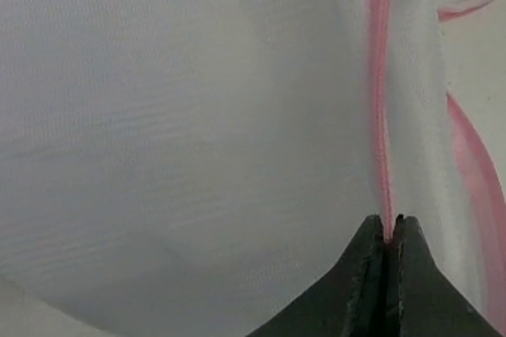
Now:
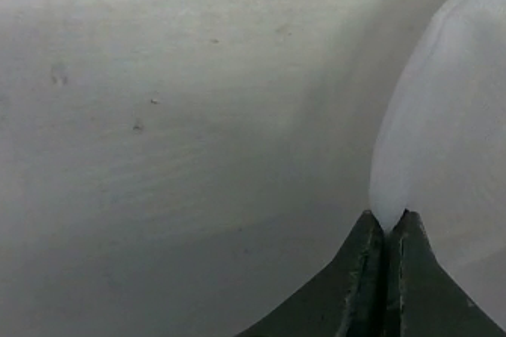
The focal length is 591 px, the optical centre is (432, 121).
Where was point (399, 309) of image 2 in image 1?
on the gripper
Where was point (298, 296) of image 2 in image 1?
on the gripper
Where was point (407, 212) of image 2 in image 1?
on the gripper
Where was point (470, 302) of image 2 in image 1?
on the gripper
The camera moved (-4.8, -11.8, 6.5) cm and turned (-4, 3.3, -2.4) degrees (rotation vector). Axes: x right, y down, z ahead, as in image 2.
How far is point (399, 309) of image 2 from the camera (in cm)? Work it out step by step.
In image 1: it moves with the camera, so can't triangulate
Estimated depth ≈ 8.6 cm
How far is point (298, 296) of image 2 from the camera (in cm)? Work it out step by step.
In image 1: it moves with the camera, so can't triangulate
Estimated depth ≈ 9.2 cm
